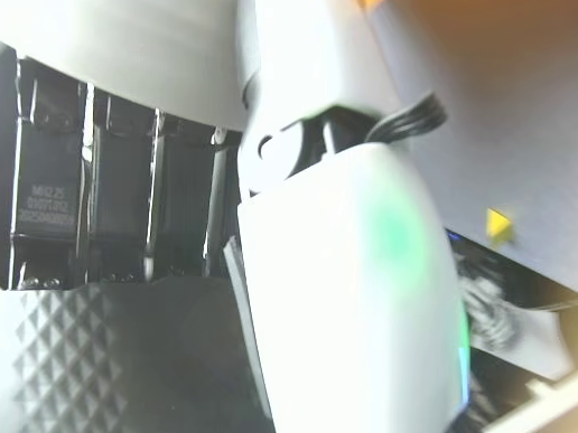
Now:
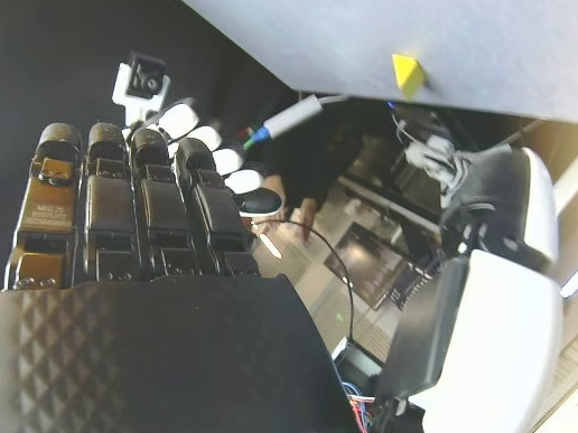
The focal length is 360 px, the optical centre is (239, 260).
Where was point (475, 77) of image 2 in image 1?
[558, 255]
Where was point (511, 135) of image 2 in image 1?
[558, 305]
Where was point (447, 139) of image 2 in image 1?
[500, 287]
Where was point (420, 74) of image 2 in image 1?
[509, 233]
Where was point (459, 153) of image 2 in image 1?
[504, 303]
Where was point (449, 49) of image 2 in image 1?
[545, 227]
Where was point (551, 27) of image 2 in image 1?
out of view
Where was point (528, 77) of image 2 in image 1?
out of view
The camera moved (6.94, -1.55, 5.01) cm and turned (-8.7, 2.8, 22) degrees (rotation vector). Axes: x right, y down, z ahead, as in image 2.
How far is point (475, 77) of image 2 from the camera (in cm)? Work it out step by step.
Same point in image 1: (558, 255)
Lens distortion: too large to triangulate
Depth ≈ 31.7 cm
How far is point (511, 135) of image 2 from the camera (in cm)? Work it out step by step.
Same point in image 1: (558, 305)
Lens distortion: too large to triangulate
Depth ≈ 109.5 cm
